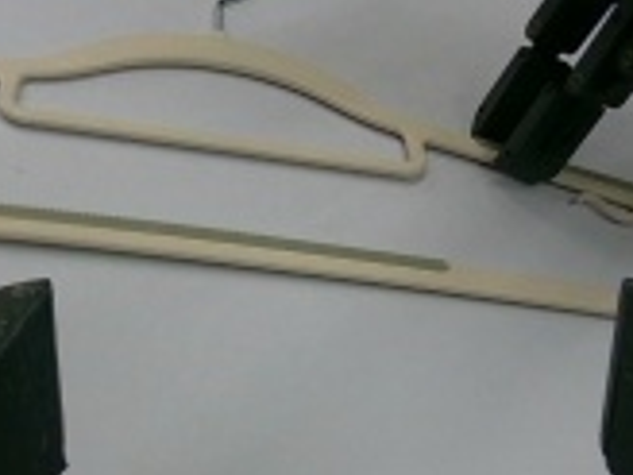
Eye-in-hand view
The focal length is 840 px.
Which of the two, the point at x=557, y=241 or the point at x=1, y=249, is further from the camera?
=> That's the point at x=557, y=241.
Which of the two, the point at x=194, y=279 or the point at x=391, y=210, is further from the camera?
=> That's the point at x=391, y=210.
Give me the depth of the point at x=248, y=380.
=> Around 22.8cm.
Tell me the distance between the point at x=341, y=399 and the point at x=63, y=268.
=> Estimated: 8.8cm.
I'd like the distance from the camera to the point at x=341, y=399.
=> The depth is 23.2cm.
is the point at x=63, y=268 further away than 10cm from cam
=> yes
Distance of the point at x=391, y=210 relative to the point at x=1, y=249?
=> Looks like 13.3cm.
